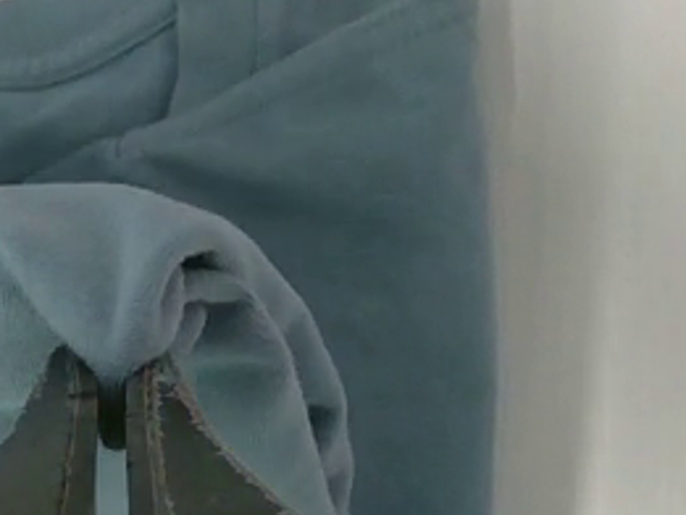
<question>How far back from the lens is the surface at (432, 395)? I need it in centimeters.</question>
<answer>26.8 cm</answer>
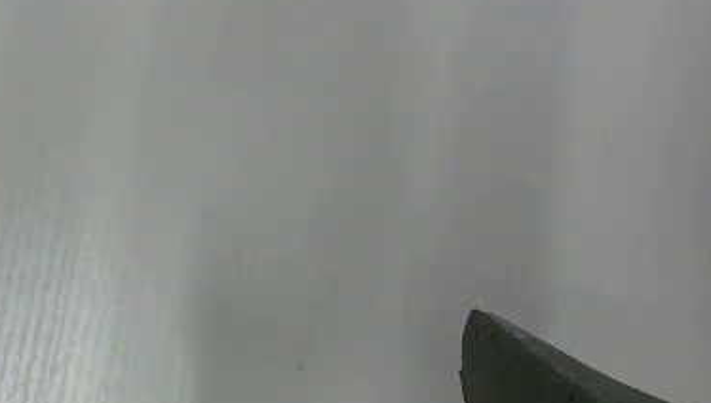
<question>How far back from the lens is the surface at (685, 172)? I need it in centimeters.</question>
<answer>22.2 cm</answer>
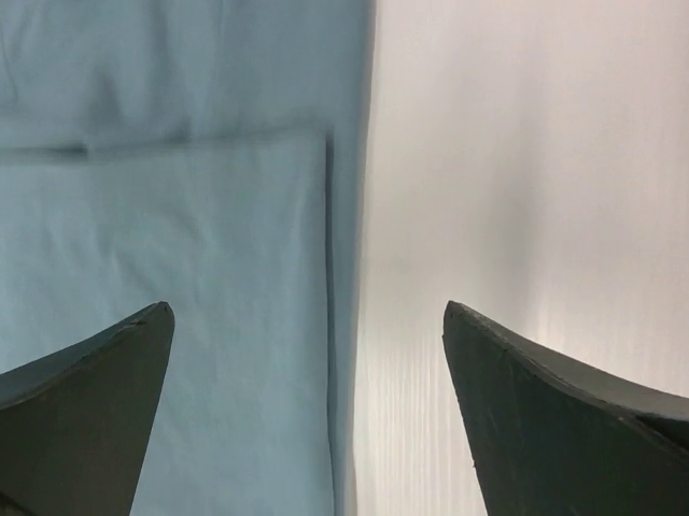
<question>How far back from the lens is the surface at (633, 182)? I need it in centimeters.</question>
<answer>20.5 cm</answer>
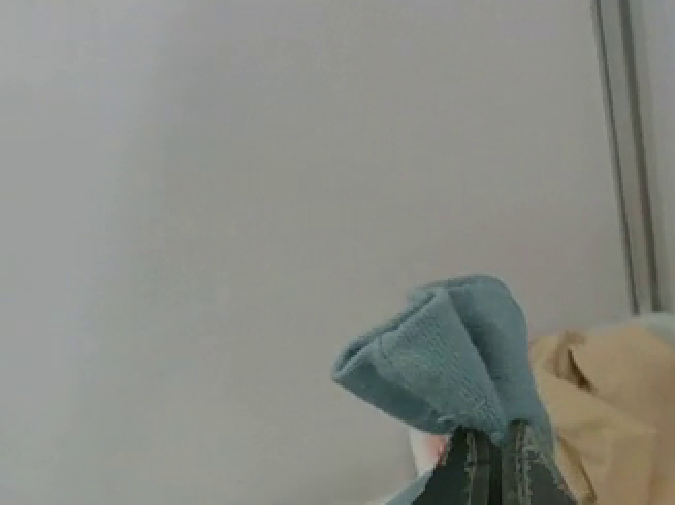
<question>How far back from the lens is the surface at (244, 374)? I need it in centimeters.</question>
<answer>75.5 cm</answer>
